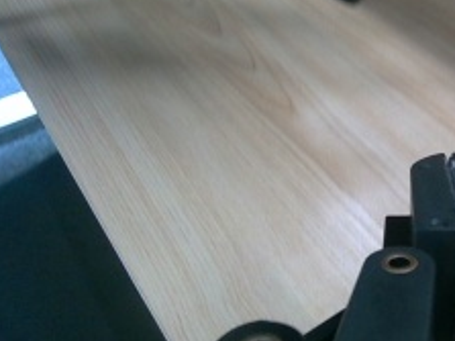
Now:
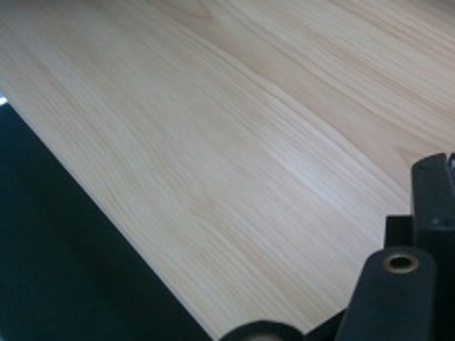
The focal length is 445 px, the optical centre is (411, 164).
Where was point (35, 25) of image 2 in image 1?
[114, 96]
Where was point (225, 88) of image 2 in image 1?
[307, 202]
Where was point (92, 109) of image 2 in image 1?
[167, 210]
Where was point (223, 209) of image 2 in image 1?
out of view
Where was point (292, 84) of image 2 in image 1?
[378, 206]
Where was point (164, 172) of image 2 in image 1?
[239, 304]
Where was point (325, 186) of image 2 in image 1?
out of view
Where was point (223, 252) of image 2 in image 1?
out of view
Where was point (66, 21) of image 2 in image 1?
[145, 95]
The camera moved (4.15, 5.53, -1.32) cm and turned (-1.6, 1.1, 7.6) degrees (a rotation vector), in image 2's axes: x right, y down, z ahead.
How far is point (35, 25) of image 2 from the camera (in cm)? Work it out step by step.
Same point in image 1: (114, 96)
Lens distortion: small
With the camera's turn undone = (114, 96) rotated by (1.6, -1.1, -7.6) degrees = (93, 123)
Parallax in y = 123 - 25 = 98 px
Pixels from centre = 123 - 164 = -41 px
Depth = (focal length * move down - pixels from centre * move ahead) / parallax = (445 * 5.53 - (-41) * (-1.32)) / 98 = (2460.85 - 54.12) / 98 = 2406.73 / 98 = 24.6 cm
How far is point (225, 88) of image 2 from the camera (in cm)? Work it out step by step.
Same point in image 1: (307, 202)
Lens distortion: small
With the camera's turn undone = (307, 202) rotated by (1.6, -1.1, -7.6) degrees = (303, 204)
Parallax in y = 204 - 88 = 116 px
Pixels from centre = 204 - 164 = 40 px
Depth = (focal length * move down - pixels from centre * move ahead) / parallax = (445 * 5.53 - 40 * (-1.32)) / 116 = (2460.85 - (-52.8)) / 116 = 2513.65 / 116 = 21.7 cm
